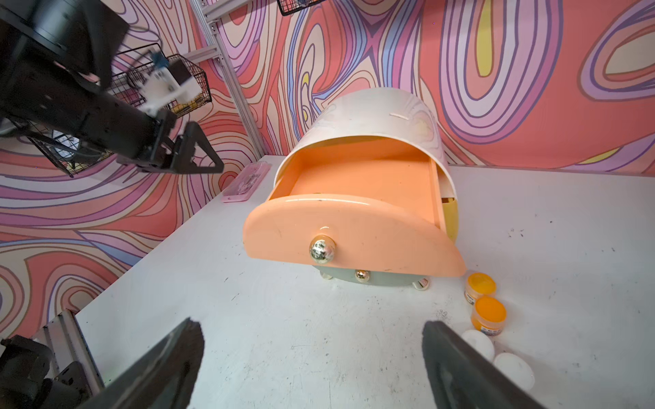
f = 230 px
Question: i need the depth for the round gold knob at [321, 247]
[cm]
Answer: 19.4 cm.

Question: Which side of the fingers is the round gold knob at [321, 247] on, and how far over, in cm?
Answer: Right 0.3 cm.

